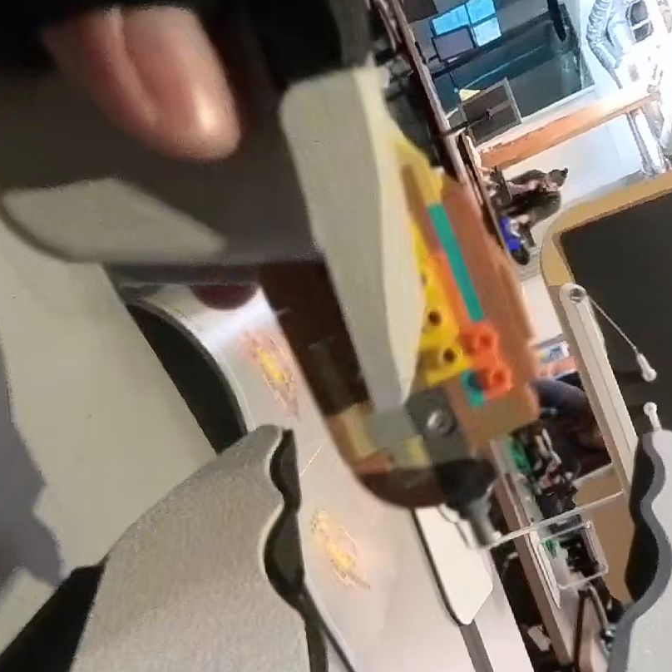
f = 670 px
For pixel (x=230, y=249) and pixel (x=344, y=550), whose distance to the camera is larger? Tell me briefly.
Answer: Seen from the camera, of pixel (x=230, y=249) and pixel (x=344, y=550) the further one is pixel (x=344, y=550).
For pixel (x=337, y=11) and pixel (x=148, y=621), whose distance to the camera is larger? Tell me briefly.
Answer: Seen from the camera, of pixel (x=337, y=11) and pixel (x=148, y=621) the further one is pixel (x=337, y=11).
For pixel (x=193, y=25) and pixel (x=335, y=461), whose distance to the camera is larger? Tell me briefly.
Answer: Seen from the camera, of pixel (x=193, y=25) and pixel (x=335, y=461) the further one is pixel (x=335, y=461).
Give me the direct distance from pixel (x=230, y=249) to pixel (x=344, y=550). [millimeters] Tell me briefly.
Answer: The Euclidean distance from pixel (x=230, y=249) to pixel (x=344, y=550) measures 238 mm.
